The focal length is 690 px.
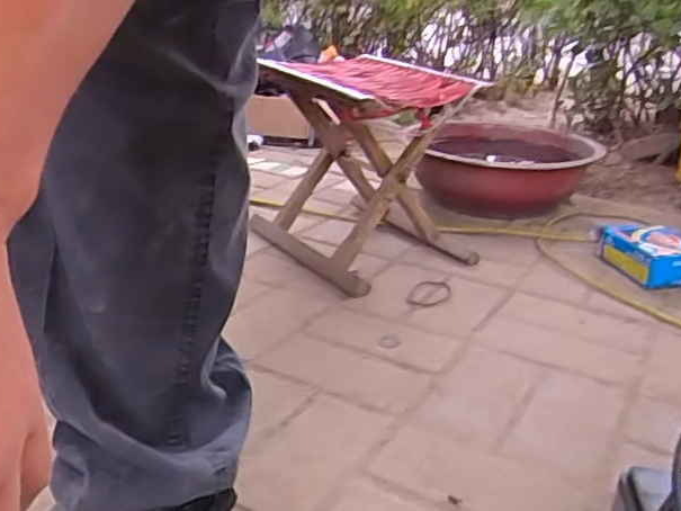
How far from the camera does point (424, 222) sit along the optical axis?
3.622 ft

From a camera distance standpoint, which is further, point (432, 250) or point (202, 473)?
point (432, 250)

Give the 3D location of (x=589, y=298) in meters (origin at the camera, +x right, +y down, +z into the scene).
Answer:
(0.348, 0.061, 0.974)

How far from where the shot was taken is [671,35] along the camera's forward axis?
139.9 cm

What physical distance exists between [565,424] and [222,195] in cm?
50.0

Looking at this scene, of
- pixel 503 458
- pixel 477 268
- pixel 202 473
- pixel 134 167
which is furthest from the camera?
pixel 477 268

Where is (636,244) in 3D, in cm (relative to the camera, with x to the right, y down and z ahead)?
(42.8, -1.5, 100.9)

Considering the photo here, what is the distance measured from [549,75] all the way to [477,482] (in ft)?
6.222

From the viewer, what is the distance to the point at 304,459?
2.183ft

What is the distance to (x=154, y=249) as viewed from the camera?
1.251 feet

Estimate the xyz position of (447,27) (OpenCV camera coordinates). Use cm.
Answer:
(38.2, -81.6, 248.4)

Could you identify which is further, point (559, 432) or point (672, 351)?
point (672, 351)

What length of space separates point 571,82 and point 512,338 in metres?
1.045

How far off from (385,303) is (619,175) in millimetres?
780

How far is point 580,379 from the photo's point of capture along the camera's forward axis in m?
0.793

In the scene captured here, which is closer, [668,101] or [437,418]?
[437,418]

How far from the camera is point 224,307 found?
0.417 m

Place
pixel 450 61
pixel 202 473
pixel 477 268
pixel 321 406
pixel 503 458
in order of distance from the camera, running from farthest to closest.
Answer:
pixel 450 61, pixel 477 268, pixel 321 406, pixel 503 458, pixel 202 473

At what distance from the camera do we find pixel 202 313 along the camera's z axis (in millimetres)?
410

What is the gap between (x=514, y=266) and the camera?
40.96 inches

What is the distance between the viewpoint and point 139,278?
1.302ft

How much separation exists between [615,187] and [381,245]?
0.587m

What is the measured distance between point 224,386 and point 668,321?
659 millimetres
